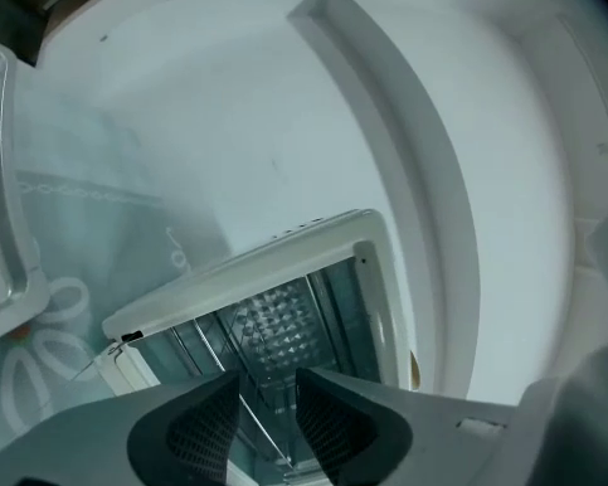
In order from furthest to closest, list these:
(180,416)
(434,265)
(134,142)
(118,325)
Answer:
(434,265) → (134,142) → (118,325) → (180,416)

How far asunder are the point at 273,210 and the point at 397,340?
0.423m

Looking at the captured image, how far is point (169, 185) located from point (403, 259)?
717 mm

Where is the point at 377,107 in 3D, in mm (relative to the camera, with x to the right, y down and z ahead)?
(238, -429, 549)

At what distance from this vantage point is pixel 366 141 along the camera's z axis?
1.787 feet

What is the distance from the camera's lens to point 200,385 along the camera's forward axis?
61mm

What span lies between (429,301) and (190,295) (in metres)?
0.746

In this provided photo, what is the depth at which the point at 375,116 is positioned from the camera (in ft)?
1.800

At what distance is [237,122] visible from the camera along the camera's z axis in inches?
18.59

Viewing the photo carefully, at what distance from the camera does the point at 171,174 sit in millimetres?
437

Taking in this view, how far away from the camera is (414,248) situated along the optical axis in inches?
23.12

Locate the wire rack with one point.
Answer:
(209, 340)

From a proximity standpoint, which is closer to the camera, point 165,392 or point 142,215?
point 165,392

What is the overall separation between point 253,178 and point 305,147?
0.164m

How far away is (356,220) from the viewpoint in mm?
130

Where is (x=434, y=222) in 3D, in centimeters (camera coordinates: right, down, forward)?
(42.7, -7.7, 58.5)

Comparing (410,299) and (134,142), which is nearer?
(134,142)

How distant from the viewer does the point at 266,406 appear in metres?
0.311
